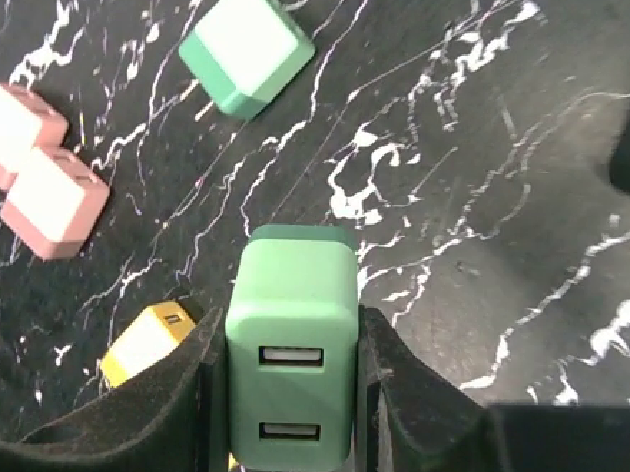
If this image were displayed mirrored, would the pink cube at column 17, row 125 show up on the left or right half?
right
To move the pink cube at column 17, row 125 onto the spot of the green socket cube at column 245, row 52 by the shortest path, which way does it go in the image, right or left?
right
